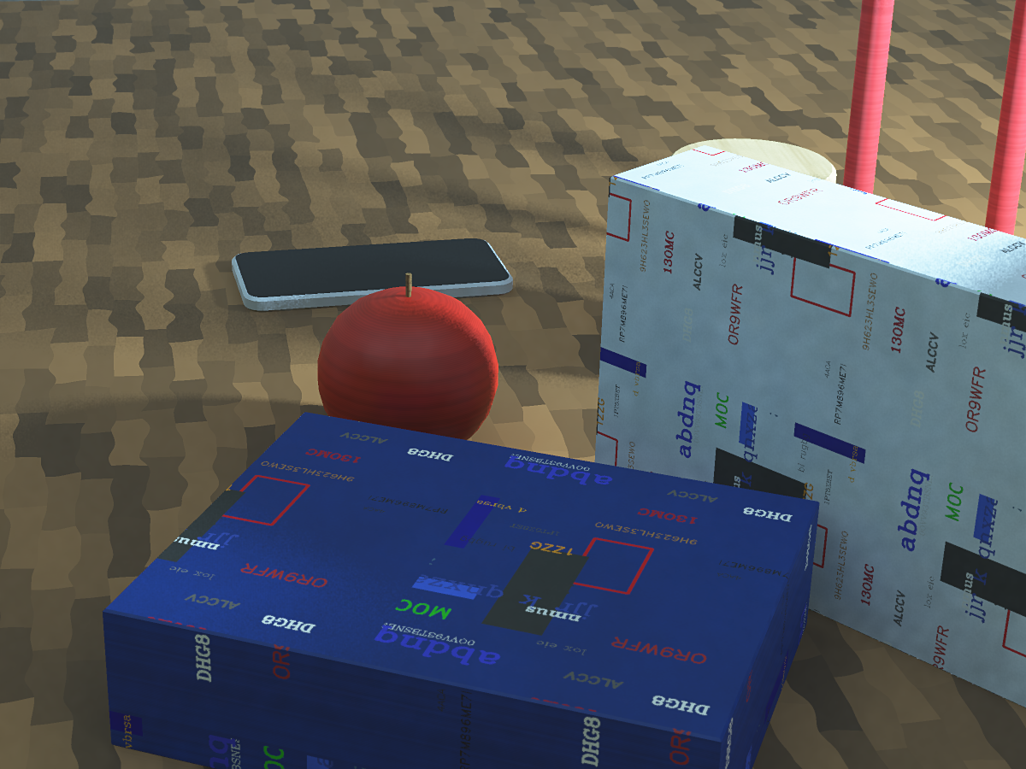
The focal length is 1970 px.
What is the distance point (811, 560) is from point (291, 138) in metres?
0.640

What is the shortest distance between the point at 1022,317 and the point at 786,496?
0.389 feet

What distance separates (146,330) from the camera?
38.73 inches

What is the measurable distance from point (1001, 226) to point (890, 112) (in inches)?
11.83

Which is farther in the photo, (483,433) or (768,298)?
(483,433)

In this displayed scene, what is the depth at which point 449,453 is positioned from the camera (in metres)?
0.750

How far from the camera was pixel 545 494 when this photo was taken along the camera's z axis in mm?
722

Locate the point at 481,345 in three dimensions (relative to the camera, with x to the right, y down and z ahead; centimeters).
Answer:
(-1.3, -1.7, 84.0)

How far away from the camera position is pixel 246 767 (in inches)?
25.51

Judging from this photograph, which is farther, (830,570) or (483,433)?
(483,433)

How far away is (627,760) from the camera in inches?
23.54

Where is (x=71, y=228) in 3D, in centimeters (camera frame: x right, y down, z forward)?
(-24.9, -8.8, 111.2)

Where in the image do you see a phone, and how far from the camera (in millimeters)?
(367,272), 1040 millimeters

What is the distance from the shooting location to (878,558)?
0.725m

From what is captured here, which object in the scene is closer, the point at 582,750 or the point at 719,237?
the point at 582,750

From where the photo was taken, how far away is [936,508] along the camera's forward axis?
70.0cm

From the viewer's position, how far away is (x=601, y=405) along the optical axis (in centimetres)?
80.2

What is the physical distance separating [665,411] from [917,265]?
13.4 centimetres
